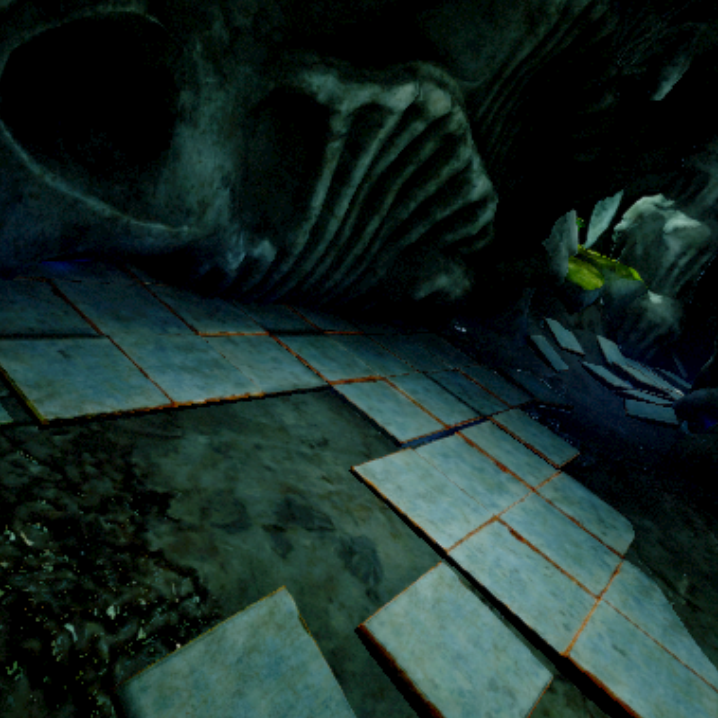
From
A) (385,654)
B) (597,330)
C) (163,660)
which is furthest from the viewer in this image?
(597,330)

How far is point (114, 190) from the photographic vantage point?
424cm

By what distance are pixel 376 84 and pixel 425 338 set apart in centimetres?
354

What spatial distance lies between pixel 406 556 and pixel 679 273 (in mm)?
12892

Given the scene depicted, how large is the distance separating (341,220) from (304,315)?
1140 millimetres

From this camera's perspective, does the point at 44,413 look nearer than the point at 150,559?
No

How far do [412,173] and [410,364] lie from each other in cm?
197

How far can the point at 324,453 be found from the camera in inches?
159

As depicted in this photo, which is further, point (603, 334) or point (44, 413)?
point (603, 334)

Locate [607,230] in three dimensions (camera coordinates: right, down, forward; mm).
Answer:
(6213, -3235, 15126)

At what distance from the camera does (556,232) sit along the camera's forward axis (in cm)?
1130

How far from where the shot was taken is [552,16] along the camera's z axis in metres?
5.18

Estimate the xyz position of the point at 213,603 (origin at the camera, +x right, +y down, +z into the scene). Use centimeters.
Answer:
(-62, 104, 262)

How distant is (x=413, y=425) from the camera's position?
5.03 meters

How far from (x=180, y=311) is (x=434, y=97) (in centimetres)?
267

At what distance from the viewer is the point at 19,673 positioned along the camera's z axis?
2017 mm

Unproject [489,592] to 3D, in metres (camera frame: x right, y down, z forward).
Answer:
(0.74, 1.32, 3.48)

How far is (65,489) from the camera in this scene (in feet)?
8.94

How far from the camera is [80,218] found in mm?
4063

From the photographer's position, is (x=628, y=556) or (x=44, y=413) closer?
(x=44, y=413)

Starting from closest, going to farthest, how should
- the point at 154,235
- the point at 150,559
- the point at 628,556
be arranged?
the point at 150,559
the point at 154,235
the point at 628,556

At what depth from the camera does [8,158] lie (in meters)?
3.70

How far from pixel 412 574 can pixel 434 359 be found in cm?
386
